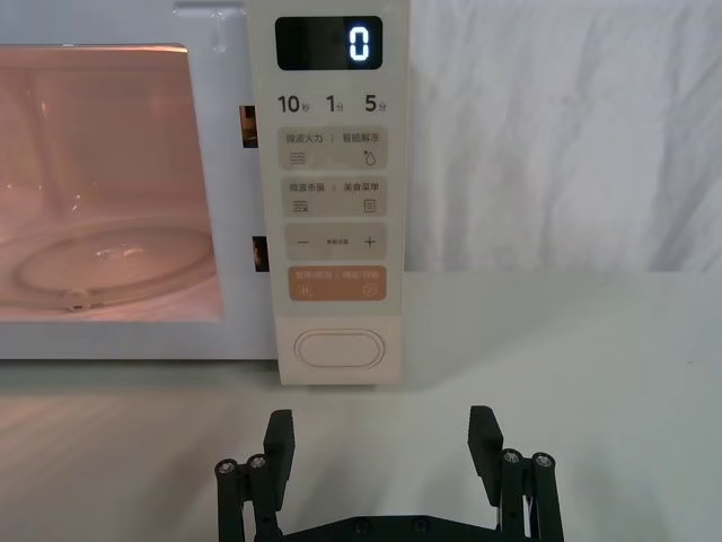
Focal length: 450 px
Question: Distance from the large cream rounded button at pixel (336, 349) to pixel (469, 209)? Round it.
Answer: 34 centimeters

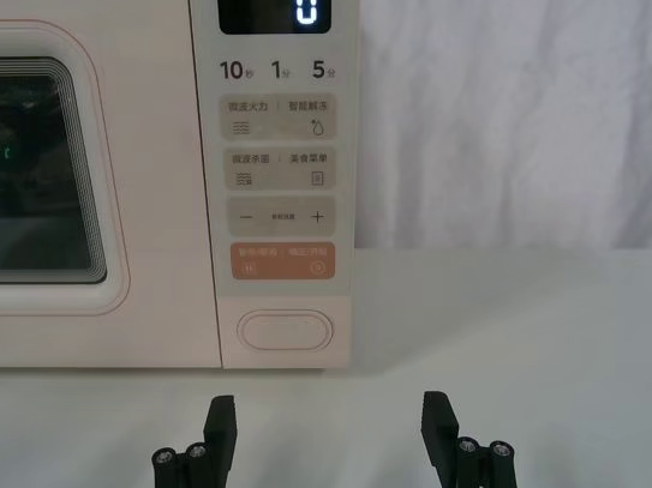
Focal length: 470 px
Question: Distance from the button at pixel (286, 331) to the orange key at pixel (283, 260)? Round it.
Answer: 5 centimeters

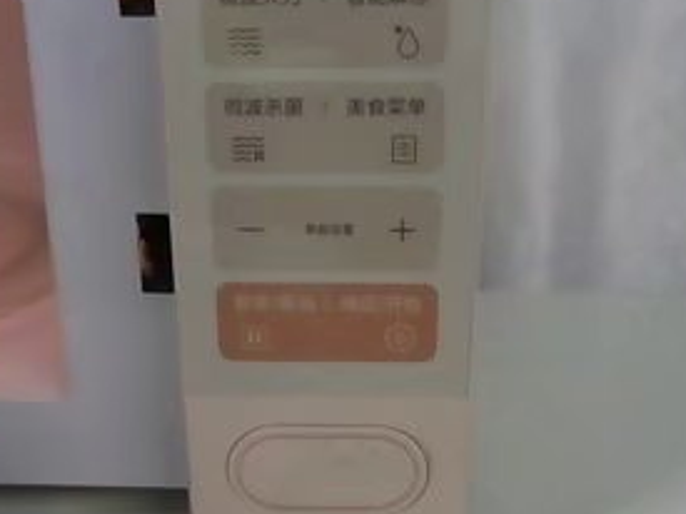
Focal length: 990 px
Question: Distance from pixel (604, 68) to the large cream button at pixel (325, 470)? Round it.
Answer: 34 centimeters

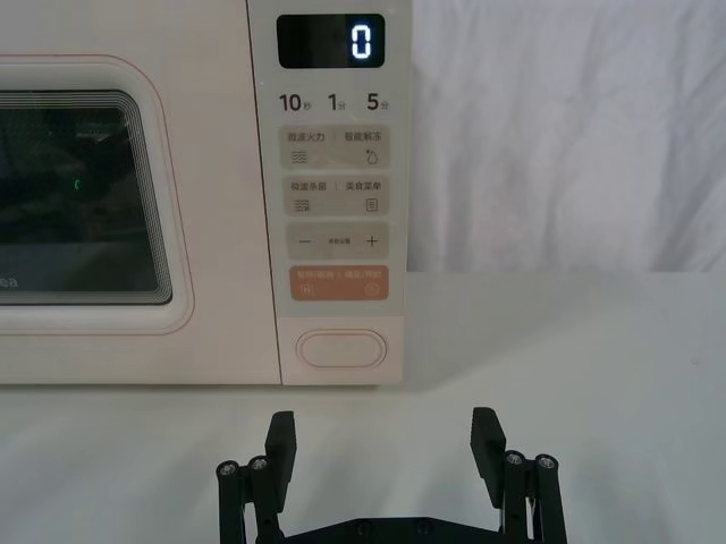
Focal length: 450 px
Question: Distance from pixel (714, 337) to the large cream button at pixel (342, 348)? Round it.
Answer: 33 centimeters

